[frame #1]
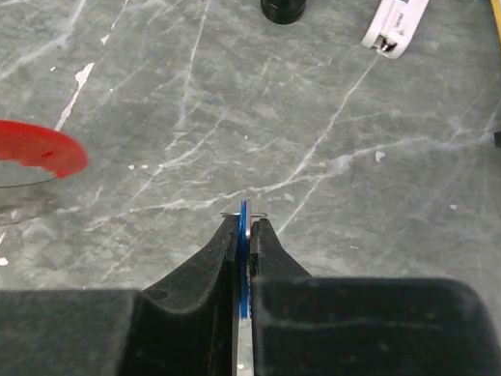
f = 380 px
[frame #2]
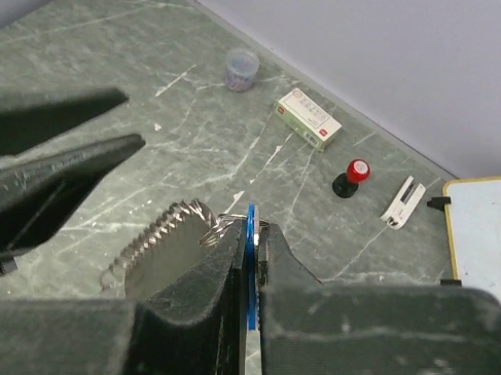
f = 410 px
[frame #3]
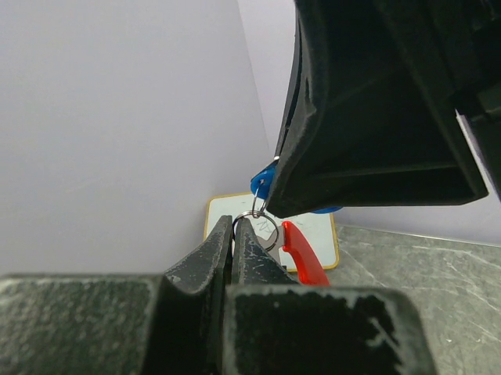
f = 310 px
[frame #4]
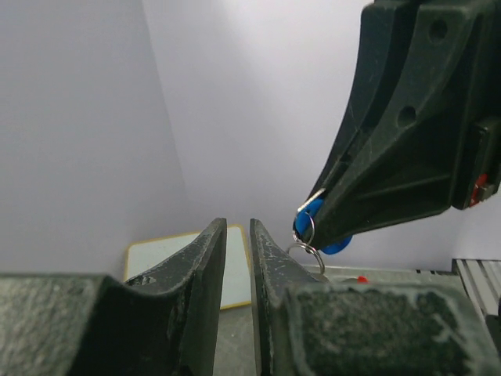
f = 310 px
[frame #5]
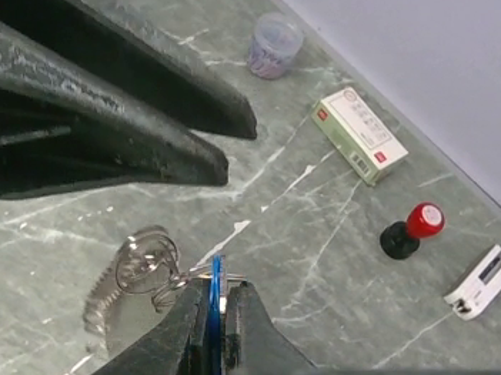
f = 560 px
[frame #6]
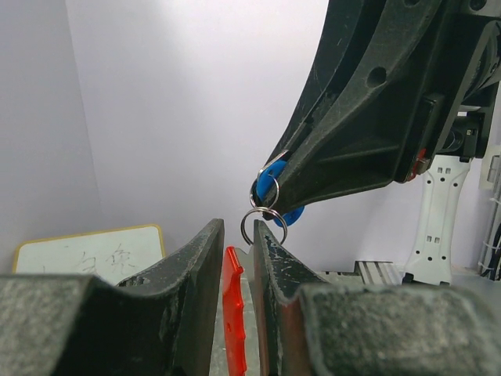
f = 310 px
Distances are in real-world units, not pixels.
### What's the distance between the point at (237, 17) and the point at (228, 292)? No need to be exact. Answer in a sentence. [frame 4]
distance from the point at (237, 17) to the point at (228, 292) is roughly 0.64 m

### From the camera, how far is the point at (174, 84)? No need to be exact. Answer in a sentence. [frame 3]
The range from the camera to the point at (174, 84) is 0.66 m.

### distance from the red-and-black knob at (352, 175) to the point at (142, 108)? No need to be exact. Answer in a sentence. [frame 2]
The vector from the red-and-black knob at (352, 175) to the point at (142, 108) has a length of 0.37 m.

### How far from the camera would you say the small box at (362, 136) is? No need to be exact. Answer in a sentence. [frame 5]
The photo places the small box at (362, 136) at a depth of 0.66 m.

